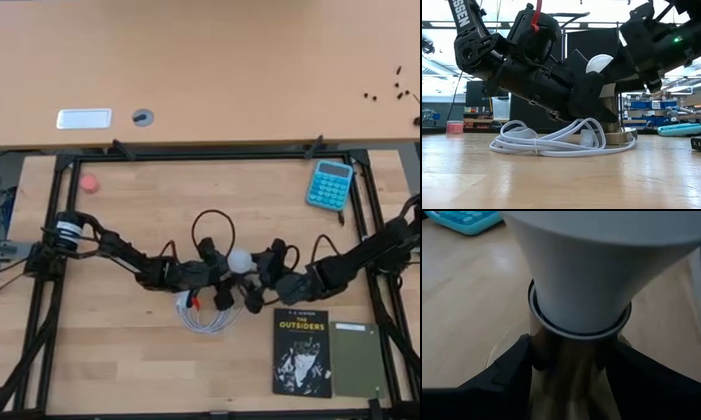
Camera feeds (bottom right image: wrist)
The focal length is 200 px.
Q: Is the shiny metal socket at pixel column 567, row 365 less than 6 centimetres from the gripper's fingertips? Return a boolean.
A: True
